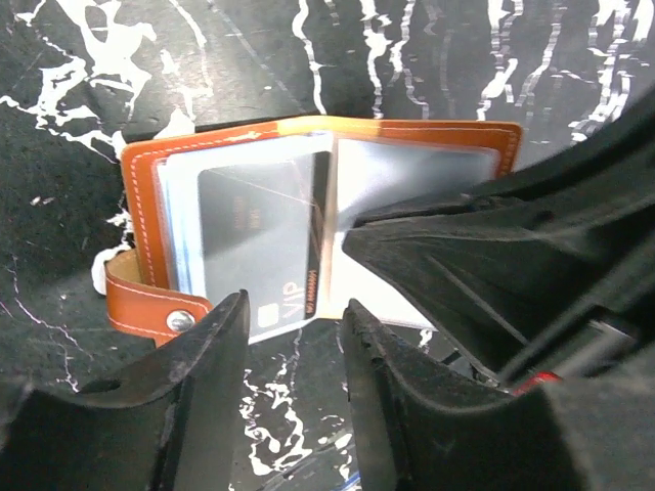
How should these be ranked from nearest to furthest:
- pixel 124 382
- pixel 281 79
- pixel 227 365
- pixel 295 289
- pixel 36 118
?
pixel 124 382 < pixel 227 365 < pixel 36 118 < pixel 281 79 < pixel 295 289

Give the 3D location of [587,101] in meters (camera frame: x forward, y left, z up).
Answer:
(0.278, -0.158, 0.087)

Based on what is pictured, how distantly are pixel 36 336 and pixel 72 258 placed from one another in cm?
3.5

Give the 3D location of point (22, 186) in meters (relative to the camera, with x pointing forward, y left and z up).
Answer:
(0.131, 0.095, 0.018)

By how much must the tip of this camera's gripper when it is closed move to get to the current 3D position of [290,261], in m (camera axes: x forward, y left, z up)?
(0.044, 0.005, 0.012)

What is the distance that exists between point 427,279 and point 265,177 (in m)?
0.073

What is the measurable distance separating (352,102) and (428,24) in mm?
45

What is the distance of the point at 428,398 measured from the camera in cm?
6.5

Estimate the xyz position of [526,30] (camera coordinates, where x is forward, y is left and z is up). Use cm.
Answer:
(21.8, -9.5, 10.4)

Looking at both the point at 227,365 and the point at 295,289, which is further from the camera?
the point at 295,289

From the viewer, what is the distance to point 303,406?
0.274m

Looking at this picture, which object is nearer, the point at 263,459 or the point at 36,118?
the point at 36,118

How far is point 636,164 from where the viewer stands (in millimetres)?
117

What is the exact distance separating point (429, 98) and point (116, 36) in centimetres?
13.4

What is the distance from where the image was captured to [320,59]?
0.166 metres

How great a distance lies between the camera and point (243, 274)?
18.2cm

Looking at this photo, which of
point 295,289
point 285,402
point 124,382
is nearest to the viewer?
point 124,382

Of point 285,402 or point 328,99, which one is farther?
point 285,402

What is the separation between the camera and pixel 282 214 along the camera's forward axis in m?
0.179

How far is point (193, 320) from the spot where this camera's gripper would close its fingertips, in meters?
0.036

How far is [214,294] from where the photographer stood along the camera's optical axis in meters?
0.179

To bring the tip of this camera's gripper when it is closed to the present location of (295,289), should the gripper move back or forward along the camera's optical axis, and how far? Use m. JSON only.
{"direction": "forward", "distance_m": 0.054}

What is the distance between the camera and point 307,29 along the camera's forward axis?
0.158 meters

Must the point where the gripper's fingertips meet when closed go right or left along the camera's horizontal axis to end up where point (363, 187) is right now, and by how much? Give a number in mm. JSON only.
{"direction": "right", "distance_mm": 27}

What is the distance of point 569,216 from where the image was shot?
0.125 metres

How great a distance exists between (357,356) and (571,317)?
0.238ft

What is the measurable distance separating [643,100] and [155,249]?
16.1cm
